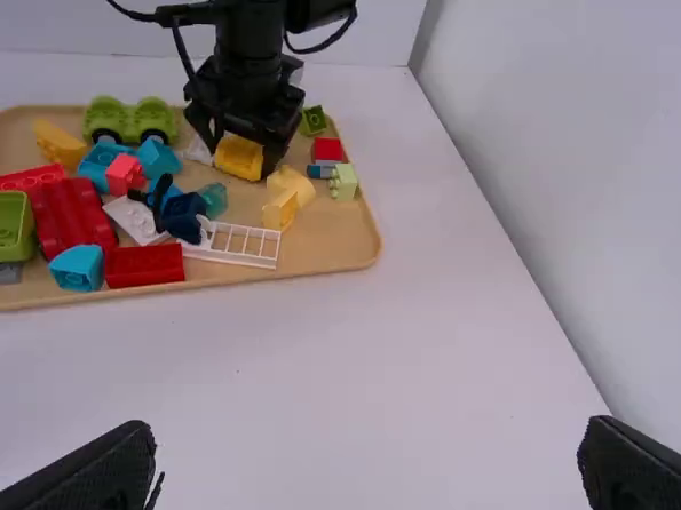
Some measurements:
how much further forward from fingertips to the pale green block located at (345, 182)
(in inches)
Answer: About 17.1 in.
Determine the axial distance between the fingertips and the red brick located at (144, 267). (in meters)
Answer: Around 0.289 m forward.
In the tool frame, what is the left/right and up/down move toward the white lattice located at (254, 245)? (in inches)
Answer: Aligning the claw with the white lattice located at (254, 245) in the end effector's frame takes 4.6 in left and 3.8 in down.
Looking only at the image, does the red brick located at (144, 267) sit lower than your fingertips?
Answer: No.
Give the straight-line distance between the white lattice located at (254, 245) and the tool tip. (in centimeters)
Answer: About 38.9 cm straight-line.
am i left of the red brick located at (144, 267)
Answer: no
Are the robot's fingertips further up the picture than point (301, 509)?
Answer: Yes.
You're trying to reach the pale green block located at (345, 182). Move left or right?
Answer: Left, that's it.
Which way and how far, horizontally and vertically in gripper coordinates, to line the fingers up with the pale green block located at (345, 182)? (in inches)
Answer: The gripper should go 1.1 in left and 2.0 in down.
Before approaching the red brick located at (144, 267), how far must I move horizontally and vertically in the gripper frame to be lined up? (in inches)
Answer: To center the red brick located at (144, 267) on the tool axis, the gripper moves 7.8 in left and 3.5 in down.
